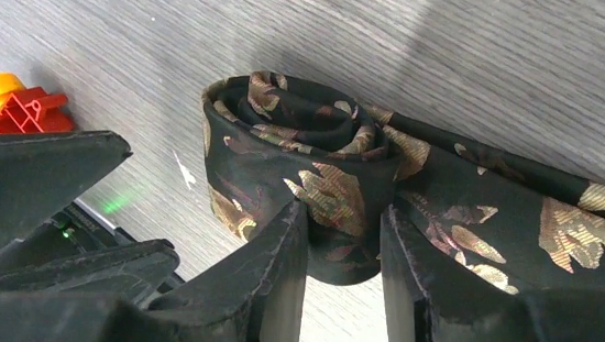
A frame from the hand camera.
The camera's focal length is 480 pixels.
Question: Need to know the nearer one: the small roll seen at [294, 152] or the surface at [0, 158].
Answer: the small roll seen at [294, 152]

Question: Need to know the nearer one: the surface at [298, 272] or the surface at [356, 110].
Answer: the surface at [298, 272]

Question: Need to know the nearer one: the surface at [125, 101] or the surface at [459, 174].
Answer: the surface at [459, 174]

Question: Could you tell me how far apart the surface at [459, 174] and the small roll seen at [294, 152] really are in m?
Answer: 0.051 m

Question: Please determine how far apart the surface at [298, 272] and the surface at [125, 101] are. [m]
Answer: 0.176 m

